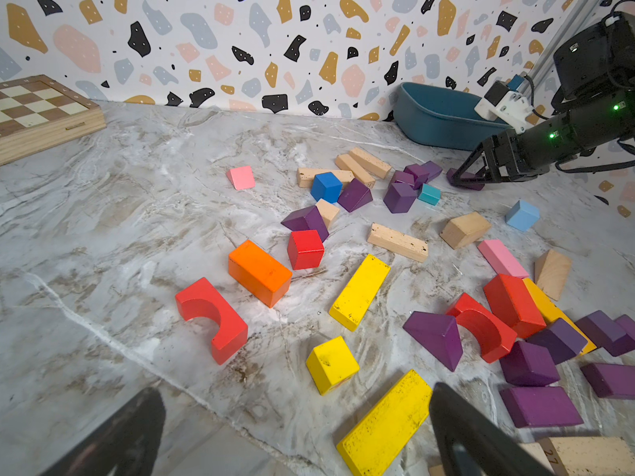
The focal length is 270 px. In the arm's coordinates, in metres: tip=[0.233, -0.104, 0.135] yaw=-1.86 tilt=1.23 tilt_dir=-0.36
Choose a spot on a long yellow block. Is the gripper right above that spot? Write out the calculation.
Long yellow block: at (374, 443)
Where the gripper would land: (262, 453)
Error right in the picture ≈ 0.076 m
Error up in the picture ≈ 0.005 m
Picture right, in the arm's axes = (cos(yaw), sin(yaw)) = (cos(-1.86), sin(-1.86)) = (-0.285, -0.958)
Picture up, in the arm's axes = (-sin(yaw), cos(yaw)) = (0.958, -0.285)
Move = error right × picture right + error up × picture up = 0.076 × (-0.285, -0.958) + 0.005 × (0.958, -0.285) = (-0.017, -0.074) m
Goal = tip + move = (0.233, -0.104) + (-0.017, -0.074) = (0.216, -0.178) m
Length of the move = √((-0.017)² + (-0.074)²) = 0.076 m
Lined up (within 0.02 m)? 0.076 ≥ 0.02, so no
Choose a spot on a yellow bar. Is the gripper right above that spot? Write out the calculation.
Yellow bar: at (551, 313)
Where the gripper would land: (262, 453)
Error right in the picture ≈ 0.315 m
Error up in the picture ≈ 0.125 m
Picture right, in the arm's axes = (cos(yaw), sin(yaw)) = (cos(-1.86), sin(-1.86)) = (-0.285, -0.958)
Picture up, in the arm's axes = (-sin(yaw), cos(yaw)) = (0.958, -0.285)
Move = error right × picture right + error up × picture up = 0.315 × (-0.285, -0.958) + 0.125 × (0.958, -0.285) = (0.030, -0.337) m
Goal = tip + move = (0.233, -0.104) + (0.030, -0.337) = (0.263, -0.441) m
Length of the move = √(0.030² + (-0.337)²) = 0.338 m
Lined up (within 0.02 m)? 0.338 ≥ 0.02, so no
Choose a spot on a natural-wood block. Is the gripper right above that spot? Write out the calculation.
Natural-wood block: at (553, 263)
Where the gripper would land: (262, 453)
Error right in the picture ≈ 0.369 m
Error up in the picture ≈ 0.196 m
Picture right, in the arm's axes = (cos(yaw), sin(yaw)) = (cos(-1.86), sin(-1.86)) = (-0.285, -0.958)
Picture up, in the arm's axes = (-sin(yaw), cos(yaw)) = (0.958, -0.285)
Move = error right × picture right + error up × picture up = 0.369 × (-0.285, -0.958) + 0.196 × (0.958, -0.285) = (0.083, -0.409) m
Goal = tip + move = (0.233, -0.104) + (0.083, -0.409) = (0.316, -0.513) m
Length of the move = √(0.083² + (-0.409)²) = 0.417 m
Lined up (within 0.02 m)? 0.417 ≥ 0.02, so no
